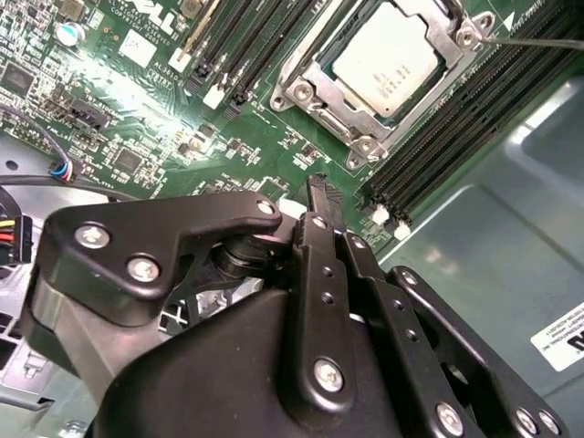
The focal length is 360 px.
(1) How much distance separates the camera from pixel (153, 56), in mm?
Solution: 167
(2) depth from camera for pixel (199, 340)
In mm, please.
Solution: 68
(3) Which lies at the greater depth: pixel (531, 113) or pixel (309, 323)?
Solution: pixel (531, 113)
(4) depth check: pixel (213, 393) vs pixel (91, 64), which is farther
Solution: pixel (91, 64)
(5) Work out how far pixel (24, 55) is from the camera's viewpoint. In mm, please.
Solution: 160
